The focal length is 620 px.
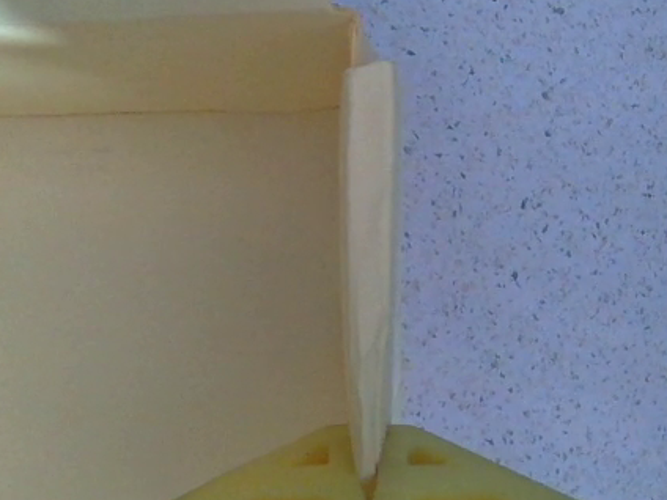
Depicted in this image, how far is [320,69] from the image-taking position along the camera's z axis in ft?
0.337

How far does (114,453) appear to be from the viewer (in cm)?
12.5

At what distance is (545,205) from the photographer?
0.269 metres

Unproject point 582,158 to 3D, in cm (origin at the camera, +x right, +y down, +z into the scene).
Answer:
(11.7, -4.3, 28.2)

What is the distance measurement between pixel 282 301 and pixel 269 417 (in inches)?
0.90

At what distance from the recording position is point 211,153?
0.117 m

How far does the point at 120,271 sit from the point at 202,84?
0.041 meters

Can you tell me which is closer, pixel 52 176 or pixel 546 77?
pixel 52 176

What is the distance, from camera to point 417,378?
0.764ft

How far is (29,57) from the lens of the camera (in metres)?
0.107

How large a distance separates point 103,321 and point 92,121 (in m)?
0.040

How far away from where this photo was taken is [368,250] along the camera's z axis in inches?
2.98

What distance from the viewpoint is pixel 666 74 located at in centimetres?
31.7

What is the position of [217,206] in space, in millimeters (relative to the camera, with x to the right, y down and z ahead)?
(-22, -8, 118)

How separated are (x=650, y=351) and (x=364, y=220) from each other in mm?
275

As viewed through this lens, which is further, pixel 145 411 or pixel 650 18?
pixel 650 18

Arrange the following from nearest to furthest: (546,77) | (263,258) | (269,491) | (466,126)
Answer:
(269,491), (263,258), (466,126), (546,77)

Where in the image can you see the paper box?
(368, 258)
